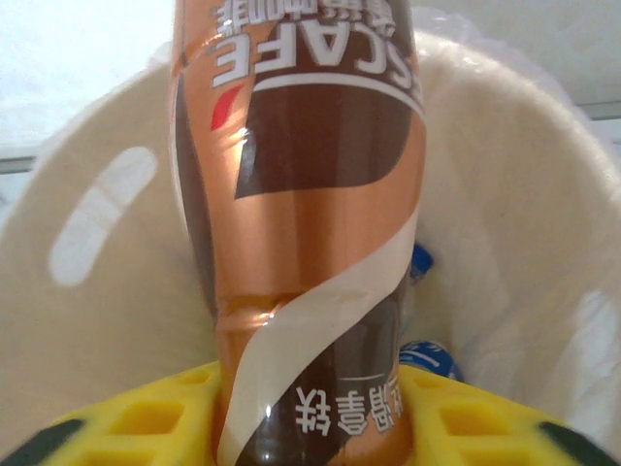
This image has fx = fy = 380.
Relative to the TCP, is the blue cap at pixel [421, 257] off to the right? yes
Forward gap along the gripper's axis between gripper tips and the blue cap at pixel [421, 257]? Give it in cm. Number only. 22.5
